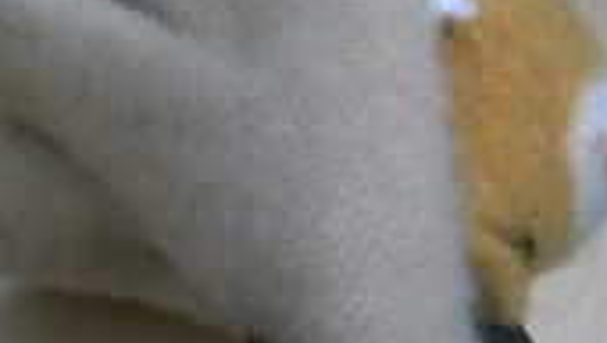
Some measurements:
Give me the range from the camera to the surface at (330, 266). The surface at (330, 266) is at a depth of 7.4 centimetres.
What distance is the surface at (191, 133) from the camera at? The scene depth at the surface at (191, 133) is 8.0 centimetres.
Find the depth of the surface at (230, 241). In this image, the depth of the surface at (230, 241) is roughly 7.8 centimetres.
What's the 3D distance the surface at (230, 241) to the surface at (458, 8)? Measured point to point, the surface at (230, 241) and the surface at (458, 8) are 3.5 centimetres apart.
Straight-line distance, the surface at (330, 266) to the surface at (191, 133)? The direct distance between the surface at (330, 266) and the surface at (191, 133) works out to 2.0 centimetres.
